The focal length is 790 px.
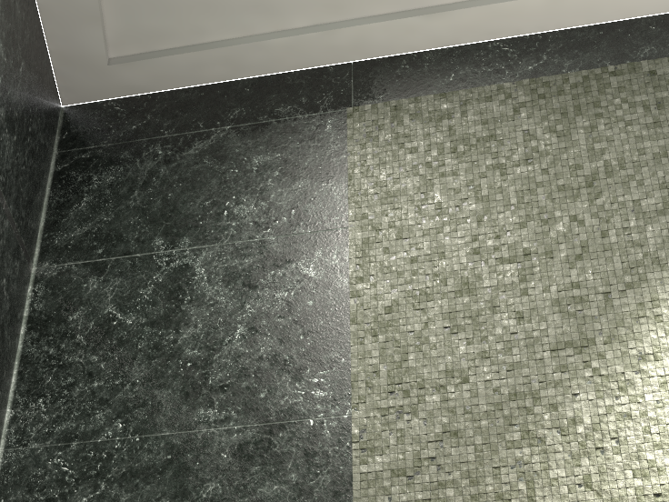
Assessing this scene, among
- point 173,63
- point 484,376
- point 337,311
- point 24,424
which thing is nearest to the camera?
point 484,376

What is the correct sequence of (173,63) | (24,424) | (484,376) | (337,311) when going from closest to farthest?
(484,376) → (337,311) → (24,424) → (173,63)

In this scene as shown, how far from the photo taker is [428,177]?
2.39 m

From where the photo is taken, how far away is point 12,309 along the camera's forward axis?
2.48m

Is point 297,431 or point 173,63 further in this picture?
point 173,63

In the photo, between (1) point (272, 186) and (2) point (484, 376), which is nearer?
(2) point (484, 376)

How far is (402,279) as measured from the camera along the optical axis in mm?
2283

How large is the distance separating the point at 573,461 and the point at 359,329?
27.1 inches

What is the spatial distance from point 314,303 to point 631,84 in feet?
3.80

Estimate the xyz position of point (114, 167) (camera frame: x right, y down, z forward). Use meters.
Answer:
(-0.71, -0.28, 2.77)

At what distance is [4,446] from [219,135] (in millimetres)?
1114

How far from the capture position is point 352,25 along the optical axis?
8.19 feet

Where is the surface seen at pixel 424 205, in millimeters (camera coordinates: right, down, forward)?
(269, -134, 2358)

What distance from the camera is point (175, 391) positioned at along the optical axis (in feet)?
7.77

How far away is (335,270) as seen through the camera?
2.36 metres

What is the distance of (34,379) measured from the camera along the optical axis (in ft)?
8.30

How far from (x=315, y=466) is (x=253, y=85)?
129cm

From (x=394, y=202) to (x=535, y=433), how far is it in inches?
31.7

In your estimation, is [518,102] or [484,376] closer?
[484,376]

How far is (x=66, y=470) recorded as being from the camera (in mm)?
2377

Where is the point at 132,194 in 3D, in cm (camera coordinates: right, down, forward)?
(-64, -18, 270)

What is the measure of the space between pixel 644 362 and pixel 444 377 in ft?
1.75

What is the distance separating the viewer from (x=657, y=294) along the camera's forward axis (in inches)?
79.9
